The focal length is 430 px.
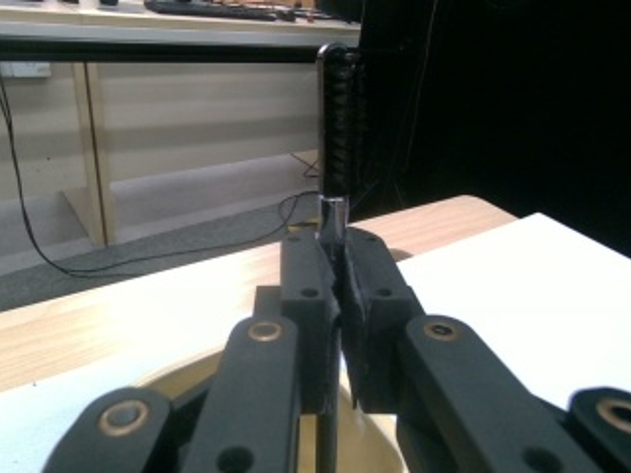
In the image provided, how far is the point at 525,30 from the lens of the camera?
1.144 meters

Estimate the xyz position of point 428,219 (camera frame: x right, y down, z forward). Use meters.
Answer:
(0.148, -0.022, 0.573)

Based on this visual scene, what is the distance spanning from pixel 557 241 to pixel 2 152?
125.3 cm

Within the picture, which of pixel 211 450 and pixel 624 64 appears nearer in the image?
pixel 211 450

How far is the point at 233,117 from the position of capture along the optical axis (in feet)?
4.979

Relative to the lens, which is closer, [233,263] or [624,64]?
[233,263]

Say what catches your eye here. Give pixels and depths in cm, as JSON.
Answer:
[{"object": "ribbed black handle", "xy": [340, 129], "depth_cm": 9.1}]

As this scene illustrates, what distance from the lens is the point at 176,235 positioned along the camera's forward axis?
159.9 centimetres

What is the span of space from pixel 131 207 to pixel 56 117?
0.512m

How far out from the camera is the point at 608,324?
16.02 inches

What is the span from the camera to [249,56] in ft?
3.281

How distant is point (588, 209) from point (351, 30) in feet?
3.326

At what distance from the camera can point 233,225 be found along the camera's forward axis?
1.733 meters

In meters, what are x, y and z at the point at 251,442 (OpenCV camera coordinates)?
(-0.008, 0.024, 0.049)

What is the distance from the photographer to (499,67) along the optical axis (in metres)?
1.219

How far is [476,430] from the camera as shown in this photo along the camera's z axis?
0.172 ft

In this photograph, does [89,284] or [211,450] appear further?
[89,284]

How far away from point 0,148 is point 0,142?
16 millimetres
